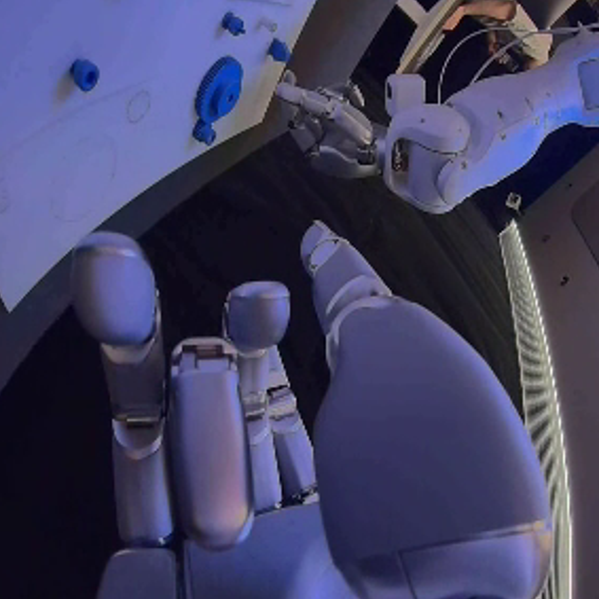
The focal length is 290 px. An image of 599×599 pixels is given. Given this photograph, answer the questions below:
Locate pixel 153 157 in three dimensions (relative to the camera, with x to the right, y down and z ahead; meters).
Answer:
(-0.143, -0.112, 0.251)

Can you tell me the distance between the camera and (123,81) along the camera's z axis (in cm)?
15.4

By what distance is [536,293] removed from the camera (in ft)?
5.128

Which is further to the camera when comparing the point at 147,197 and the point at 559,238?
the point at 559,238

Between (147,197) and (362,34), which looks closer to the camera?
(147,197)

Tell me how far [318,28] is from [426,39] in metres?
1.281

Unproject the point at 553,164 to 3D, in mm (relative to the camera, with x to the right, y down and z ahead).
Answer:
(2296, -1090, 1886)

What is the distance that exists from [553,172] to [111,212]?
3140 mm

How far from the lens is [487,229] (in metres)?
2.097

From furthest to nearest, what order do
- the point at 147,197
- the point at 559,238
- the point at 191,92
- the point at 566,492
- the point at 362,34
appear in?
1. the point at 559,238
2. the point at 566,492
3. the point at 362,34
4. the point at 147,197
5. the point at 191,92

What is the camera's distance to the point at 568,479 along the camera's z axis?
776 mm

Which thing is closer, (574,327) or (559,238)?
(574,327)

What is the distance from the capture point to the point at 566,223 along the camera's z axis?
1602mm

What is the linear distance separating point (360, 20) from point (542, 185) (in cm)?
262.8

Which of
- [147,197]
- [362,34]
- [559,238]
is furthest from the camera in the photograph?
[559,238]

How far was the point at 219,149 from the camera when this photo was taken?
0.390 meters

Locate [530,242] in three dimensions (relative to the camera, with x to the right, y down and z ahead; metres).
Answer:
(1.902, -0.436, 1.882)

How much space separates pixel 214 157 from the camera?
39.3 cm

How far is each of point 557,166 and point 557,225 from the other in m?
0.641

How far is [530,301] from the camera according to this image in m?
1.574

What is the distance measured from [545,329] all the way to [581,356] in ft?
1.079

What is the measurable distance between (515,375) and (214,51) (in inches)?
68.44

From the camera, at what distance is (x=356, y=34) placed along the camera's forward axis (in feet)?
1.637
